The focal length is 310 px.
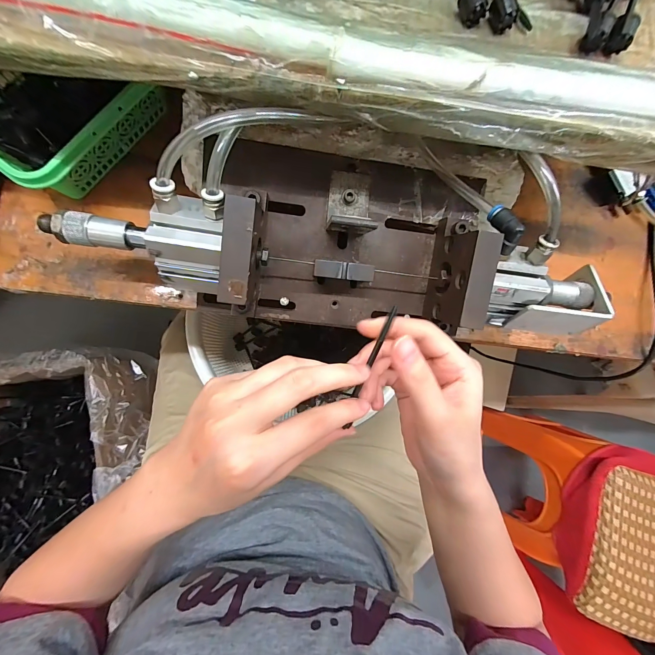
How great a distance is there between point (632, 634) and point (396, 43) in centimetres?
94.8

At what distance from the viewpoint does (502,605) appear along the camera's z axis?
0.248 m

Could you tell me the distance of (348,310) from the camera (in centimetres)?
28.8

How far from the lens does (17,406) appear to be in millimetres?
659

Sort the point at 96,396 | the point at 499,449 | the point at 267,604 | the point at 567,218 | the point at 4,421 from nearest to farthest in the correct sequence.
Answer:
the point at 267,604 < the point at 567,218 < the point at 96,396 < the point at 4,421 < the point at 499,449

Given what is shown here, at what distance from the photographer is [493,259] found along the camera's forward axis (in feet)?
0.720

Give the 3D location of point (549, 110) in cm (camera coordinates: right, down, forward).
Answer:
(14.2, -13.9, 19.5)

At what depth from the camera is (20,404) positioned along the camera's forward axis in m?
0.665

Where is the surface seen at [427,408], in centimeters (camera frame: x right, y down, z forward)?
(6.0, 4.8, 18.2)

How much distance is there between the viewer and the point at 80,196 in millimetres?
287

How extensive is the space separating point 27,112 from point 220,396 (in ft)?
0.888

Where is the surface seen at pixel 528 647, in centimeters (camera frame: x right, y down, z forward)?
(15.2, 24.2, 23.1)

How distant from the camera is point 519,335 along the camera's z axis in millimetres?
332

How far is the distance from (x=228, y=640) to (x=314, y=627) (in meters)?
0.056

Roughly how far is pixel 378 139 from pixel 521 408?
107.6 centimetres

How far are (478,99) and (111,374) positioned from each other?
629 mm

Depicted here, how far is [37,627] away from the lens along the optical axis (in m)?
0.181

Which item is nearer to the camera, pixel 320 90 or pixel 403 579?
pixel 320 90

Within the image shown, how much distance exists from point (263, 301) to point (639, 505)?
76.3 cm

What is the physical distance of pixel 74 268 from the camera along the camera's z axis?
0.933ft

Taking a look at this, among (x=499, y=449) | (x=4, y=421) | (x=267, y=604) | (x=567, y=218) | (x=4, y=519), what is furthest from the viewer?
(x=499, y=449)

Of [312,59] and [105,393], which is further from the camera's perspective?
[105,393]
